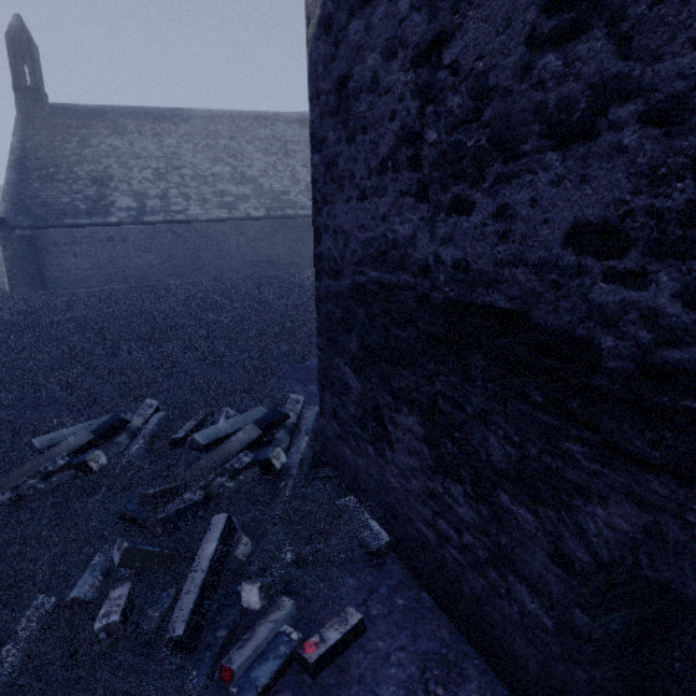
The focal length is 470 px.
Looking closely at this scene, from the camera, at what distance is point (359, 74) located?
3.57m

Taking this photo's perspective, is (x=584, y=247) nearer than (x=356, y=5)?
Yes

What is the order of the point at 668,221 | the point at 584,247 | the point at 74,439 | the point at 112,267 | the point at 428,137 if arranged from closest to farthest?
the point at 668,221
the point at 584,247
the point at 428,137
the point at 74,439
the point at 112,267

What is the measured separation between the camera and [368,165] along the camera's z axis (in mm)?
3645

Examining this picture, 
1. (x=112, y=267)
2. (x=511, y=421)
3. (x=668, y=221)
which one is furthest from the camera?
(x=112, y=267)

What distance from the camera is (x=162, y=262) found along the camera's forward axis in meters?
21.9

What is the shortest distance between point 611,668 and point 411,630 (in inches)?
54.1

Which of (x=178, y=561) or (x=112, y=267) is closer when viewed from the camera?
(x=178, y=561)

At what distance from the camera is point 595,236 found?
2027 millimetres

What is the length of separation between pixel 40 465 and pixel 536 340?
505cm

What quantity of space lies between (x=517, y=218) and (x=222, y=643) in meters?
3.30

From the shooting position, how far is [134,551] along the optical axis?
11.4 feet

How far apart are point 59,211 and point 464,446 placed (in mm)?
22762

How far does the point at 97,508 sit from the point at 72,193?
21.3 m

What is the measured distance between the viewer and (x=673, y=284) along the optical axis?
1796mm

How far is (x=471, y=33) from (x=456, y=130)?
0.47 meters

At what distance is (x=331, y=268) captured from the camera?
4.61 meters

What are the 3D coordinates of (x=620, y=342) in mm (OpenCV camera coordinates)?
(1103, -31, 2021)

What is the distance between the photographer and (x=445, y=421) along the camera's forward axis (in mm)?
3240

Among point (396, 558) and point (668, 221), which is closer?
point (668, 221)

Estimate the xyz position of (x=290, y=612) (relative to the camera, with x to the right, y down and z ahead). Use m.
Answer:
(-0.44, 1.95, 3.55)

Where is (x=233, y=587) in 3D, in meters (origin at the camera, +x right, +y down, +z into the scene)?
(-0.91, 1.87, 3.71)

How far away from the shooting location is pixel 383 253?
3624mm
